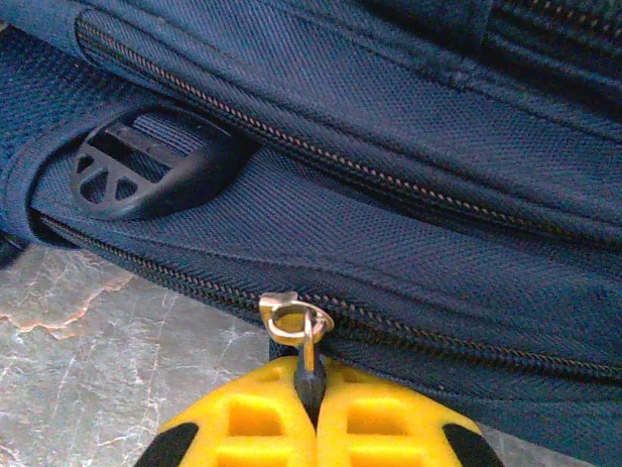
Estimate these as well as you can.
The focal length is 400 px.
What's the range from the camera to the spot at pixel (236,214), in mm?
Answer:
90 millimetres.
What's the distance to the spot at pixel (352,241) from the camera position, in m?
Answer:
0.081 metres.
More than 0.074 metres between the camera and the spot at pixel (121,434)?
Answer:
Yes.
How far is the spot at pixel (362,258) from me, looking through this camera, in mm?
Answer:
79 millimetres.
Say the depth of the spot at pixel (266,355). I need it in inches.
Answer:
5.4 inches.
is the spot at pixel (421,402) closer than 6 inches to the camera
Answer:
Yes.
